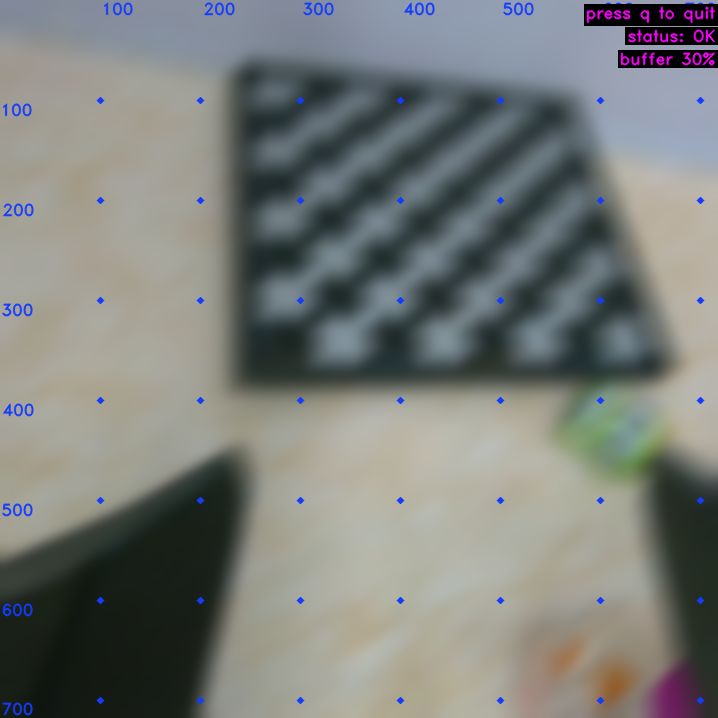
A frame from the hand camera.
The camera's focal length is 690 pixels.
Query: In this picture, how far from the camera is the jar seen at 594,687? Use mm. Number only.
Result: 389
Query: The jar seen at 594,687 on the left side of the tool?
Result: nope
